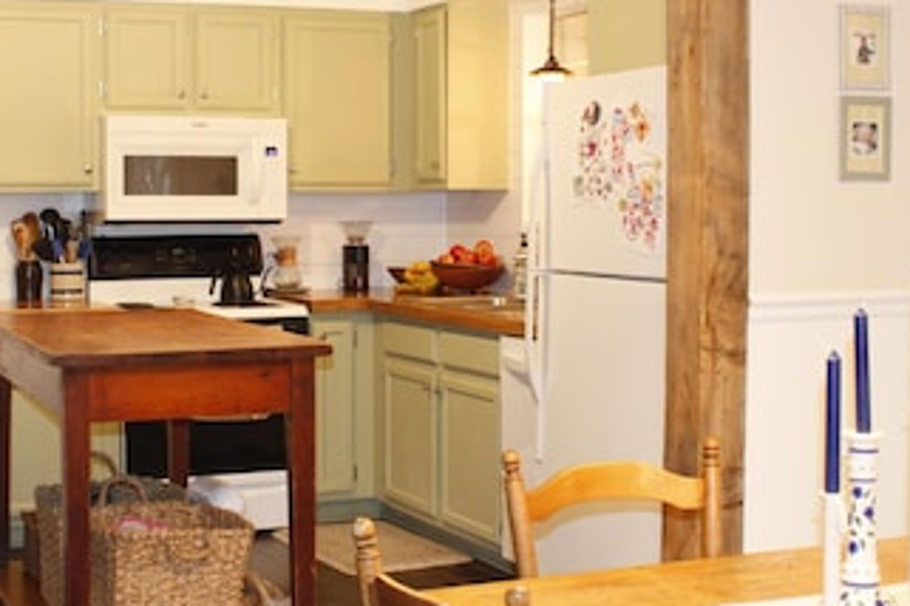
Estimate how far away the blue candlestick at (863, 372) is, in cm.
204.7
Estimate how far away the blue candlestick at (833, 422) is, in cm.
198.2
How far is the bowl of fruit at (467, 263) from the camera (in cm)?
629.3
